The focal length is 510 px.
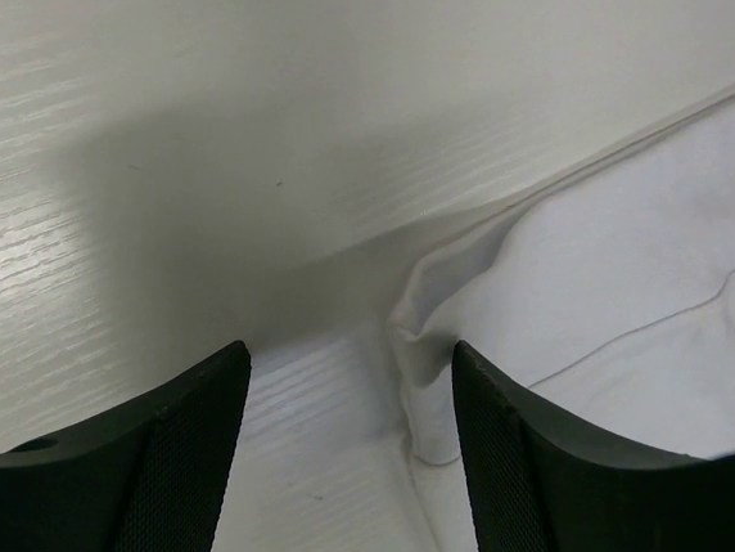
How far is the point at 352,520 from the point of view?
0.601 feet

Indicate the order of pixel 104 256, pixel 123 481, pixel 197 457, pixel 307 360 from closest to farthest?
1. pixel 123 481
2. pixel 197 457
3. pixel 104 256
4. pixel 307 360

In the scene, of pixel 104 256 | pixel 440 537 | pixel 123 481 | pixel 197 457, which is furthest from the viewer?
pixel 440 537

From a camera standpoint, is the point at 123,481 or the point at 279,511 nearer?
the point at 123,481

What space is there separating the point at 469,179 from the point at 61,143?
0.370 ft

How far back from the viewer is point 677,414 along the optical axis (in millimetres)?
227

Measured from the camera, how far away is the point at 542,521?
7.1cm

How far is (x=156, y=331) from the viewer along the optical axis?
0.462 feet

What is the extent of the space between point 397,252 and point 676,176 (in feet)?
0.370

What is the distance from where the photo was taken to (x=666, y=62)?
17.1 cm

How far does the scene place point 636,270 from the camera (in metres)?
0.194

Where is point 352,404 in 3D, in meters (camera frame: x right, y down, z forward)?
(-0.005, 0.043, 0.169)

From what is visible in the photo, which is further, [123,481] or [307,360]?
[307,360]

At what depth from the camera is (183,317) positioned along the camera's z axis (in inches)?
5.61

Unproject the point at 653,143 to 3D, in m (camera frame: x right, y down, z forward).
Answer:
(0.101, -0.047, 0.179)

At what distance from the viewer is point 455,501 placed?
7.77 inches

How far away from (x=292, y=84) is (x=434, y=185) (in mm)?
52

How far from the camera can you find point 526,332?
0.605 ft

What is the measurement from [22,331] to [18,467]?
9.1 centimetres

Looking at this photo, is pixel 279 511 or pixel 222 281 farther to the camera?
pixel 279 511

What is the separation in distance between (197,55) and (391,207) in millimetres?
66

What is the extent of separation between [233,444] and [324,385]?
3.9cm

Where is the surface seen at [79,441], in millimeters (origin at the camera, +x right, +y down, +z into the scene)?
(-44, 25, 75)
